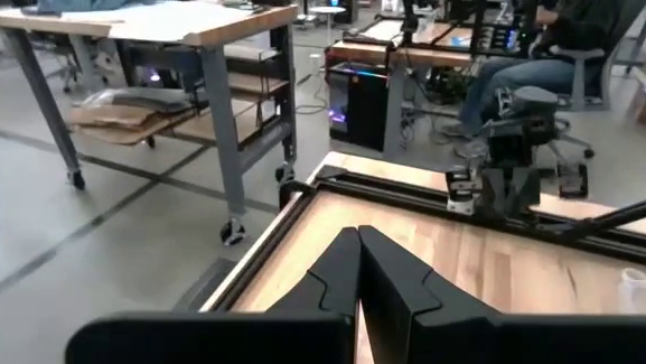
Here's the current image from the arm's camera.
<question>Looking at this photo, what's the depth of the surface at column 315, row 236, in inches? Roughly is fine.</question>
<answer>28 inches.</answer>
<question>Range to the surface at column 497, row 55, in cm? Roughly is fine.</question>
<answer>197 centimeters.</answer>
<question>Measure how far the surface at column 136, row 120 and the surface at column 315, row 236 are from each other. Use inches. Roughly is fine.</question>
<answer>61 inches.</answer>
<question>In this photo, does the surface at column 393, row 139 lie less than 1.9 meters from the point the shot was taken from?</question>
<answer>No.</answer>
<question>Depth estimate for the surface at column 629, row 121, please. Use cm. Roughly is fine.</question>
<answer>300 centimeters.</answer>
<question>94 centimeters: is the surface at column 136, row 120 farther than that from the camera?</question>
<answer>Yes.</answer>
